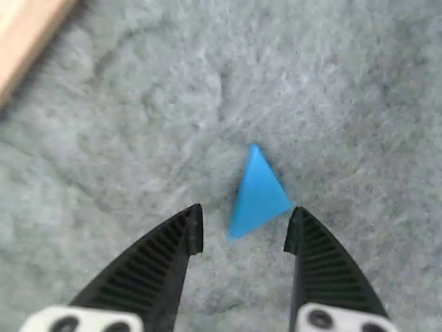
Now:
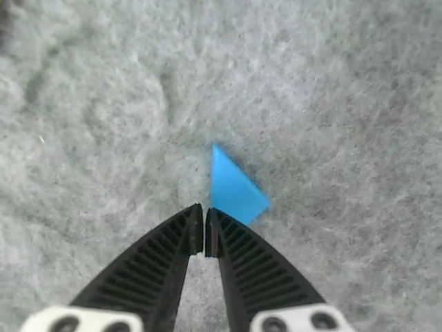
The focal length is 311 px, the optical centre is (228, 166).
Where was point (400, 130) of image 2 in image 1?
[413, 160]
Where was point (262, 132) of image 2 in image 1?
[296, 140]
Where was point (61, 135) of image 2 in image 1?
[117, 111]
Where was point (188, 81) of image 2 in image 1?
[243, 83]
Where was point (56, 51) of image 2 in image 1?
[132, 34]
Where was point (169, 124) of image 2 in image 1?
[221, 119]
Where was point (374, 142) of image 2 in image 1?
[390, 166]
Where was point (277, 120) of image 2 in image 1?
[312, 132]
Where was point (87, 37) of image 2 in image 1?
[162, 27]
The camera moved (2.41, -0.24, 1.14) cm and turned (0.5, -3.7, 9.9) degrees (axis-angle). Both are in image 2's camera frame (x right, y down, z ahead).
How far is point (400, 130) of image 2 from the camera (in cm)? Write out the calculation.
In image 1: (413, 160)
Lens distortion: small
Corrected for the turn = (413, 160) rotated by (-0.5, 3.7, -9.9) degrees = (437, 128)
Parallax in x = 437 - 400 = 37 px
Pixels from centre = 437 - 228 = 209 px
Depth = (focal length * move right - pixels from centre * move ahead) / parallax = (311 * 2.41 - 209 * 1.14) / 37 = (749.51 - 238.26) / 37 = 511.25 / 37 = 13.8 cm
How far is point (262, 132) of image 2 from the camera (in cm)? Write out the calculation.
In image 1: (296, 140)
Lens distortion: small
Corrected for the turn = (296, 140) rotated by (-0.5, 3.7, -9.9) degrees = (312, 129)
Parallax in x = 312 - 262 = 50 px
Pixels from centre = 312 - 228 = 84 px
Depth = (focal length * move right - pixels from centre * move ahead) / parallax = (311 * 2.41 - 84 * 1.14) / 50 = (749.51 - 95.76) / 50 = 653.75 / 50 = 13.1 cm
